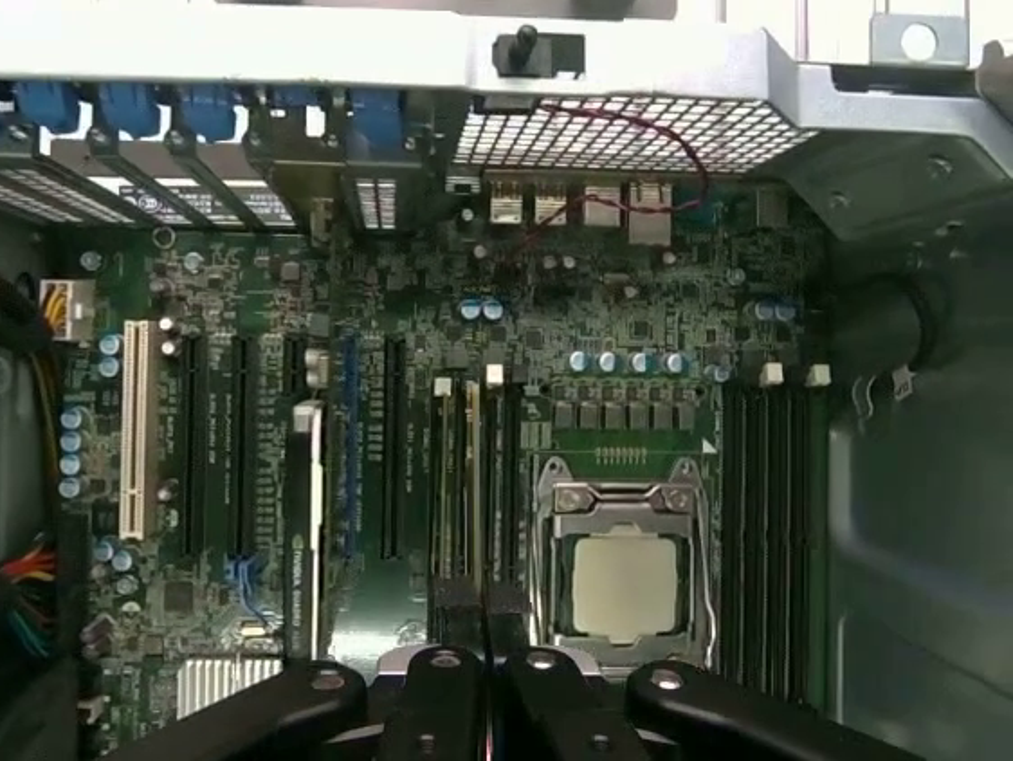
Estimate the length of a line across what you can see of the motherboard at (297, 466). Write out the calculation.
True size ≈ 27.4 cm
Endpoints: (62, 494), (726, 417)
Size in pixels = √((726 - 62)² + (494 - 417)²) = 668 px
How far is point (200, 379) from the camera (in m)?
0.290
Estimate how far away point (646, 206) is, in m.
0.275
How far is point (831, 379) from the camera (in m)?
0.309
